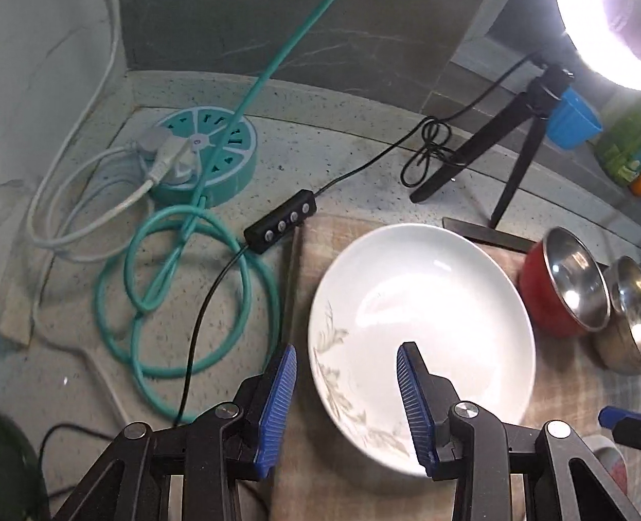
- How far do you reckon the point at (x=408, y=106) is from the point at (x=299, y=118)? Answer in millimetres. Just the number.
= 126
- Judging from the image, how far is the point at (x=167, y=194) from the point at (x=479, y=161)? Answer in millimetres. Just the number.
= 367
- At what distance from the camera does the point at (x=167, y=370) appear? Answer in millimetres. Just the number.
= 202
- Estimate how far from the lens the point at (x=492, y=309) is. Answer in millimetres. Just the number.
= 234
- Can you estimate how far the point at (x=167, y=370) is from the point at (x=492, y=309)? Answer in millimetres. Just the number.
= 259
